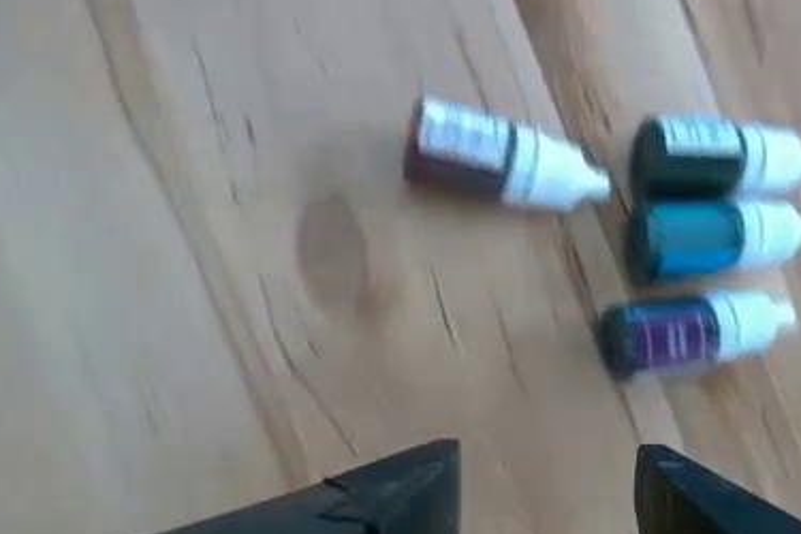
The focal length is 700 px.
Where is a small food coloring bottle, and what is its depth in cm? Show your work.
Location: (703, 156)
Endpoints: (727, 120), (727, 195)
Apparent size = 195 − 120 = 75 px
True size ≈ 1.8 cm
Depth = focal length × true size / apparent size = 700 × 1.8 / 75 = 16.8 cm
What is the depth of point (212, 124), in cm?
16.0
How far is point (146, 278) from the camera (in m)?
0.155
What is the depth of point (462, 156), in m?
0.155
